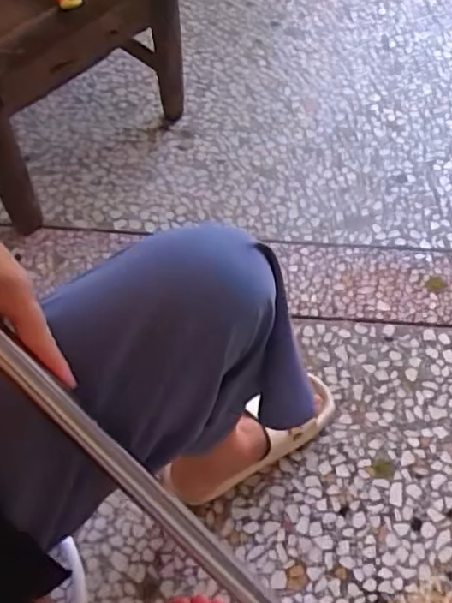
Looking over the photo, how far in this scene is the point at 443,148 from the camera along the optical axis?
1078mm

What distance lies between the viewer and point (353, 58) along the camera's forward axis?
1.24 metres

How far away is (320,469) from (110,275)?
1.538ft

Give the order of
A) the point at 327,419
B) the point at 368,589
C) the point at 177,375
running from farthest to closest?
1. the point at 327,419
2. the point at 368,589
3. the point at 177,375

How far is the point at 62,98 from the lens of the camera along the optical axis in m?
1.21

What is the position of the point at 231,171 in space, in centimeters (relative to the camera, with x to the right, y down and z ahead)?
(1.0, -23.2, 107.4)

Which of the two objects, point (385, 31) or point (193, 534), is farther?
point (385, 31)

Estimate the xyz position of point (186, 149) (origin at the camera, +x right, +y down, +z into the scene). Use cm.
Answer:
(-7.3, -28.1, 111.3)

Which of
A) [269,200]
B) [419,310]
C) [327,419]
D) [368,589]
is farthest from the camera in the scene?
[269,200]

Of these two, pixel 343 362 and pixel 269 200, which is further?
pixel 269 200

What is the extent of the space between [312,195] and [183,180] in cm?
23.2

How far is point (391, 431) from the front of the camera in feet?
2.69

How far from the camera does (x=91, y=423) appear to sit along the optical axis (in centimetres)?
43.7

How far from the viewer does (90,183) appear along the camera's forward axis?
1.08 meters

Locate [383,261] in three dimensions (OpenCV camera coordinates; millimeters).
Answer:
(250, -63, 955)

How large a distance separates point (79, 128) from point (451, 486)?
897 millimetres

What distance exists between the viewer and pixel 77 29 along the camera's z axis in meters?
0.86

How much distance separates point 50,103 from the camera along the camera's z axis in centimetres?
119.8

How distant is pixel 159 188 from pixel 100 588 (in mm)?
630

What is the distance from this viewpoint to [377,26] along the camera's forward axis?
4.240ft

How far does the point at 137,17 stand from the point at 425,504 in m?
0.83

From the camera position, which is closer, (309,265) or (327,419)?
(327,419)

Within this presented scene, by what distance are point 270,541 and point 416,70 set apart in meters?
0.94
